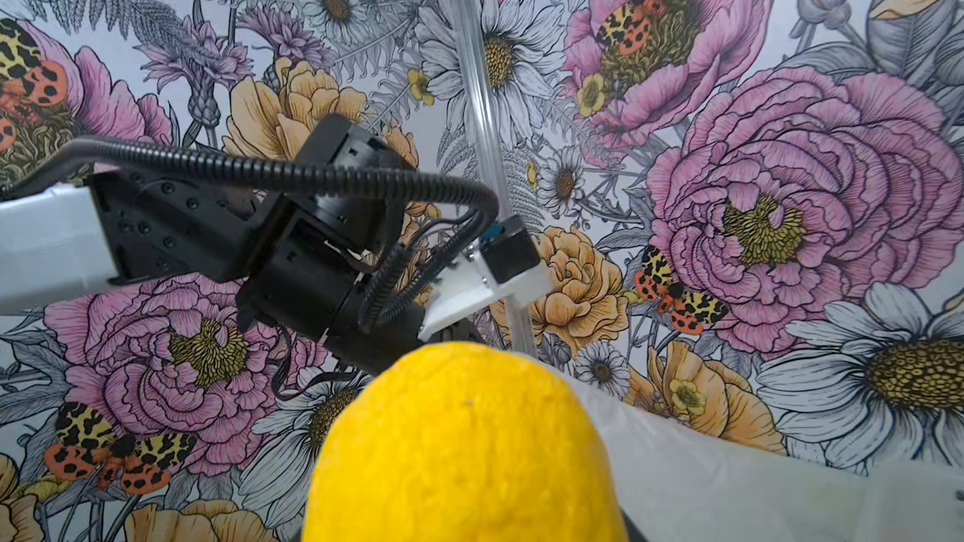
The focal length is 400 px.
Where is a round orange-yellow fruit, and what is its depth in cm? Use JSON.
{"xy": [464, 527], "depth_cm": 6.1}
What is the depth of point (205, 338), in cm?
59.5
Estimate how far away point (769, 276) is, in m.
0.561
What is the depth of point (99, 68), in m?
0.526
